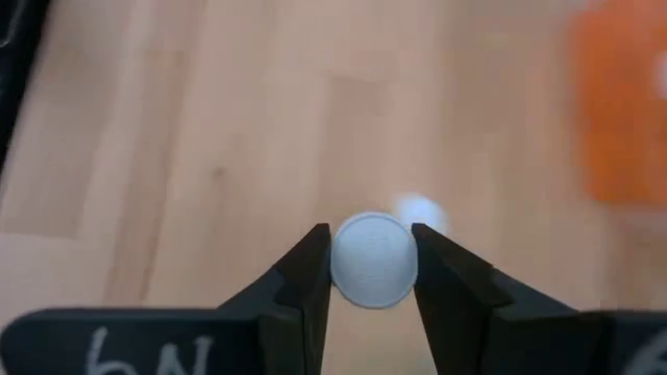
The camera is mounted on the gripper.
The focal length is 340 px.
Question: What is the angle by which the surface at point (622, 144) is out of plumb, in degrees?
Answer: 0 degrees

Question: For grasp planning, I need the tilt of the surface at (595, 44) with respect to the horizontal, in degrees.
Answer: 66 degrees

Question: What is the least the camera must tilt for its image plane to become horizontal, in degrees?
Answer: 14 degrees

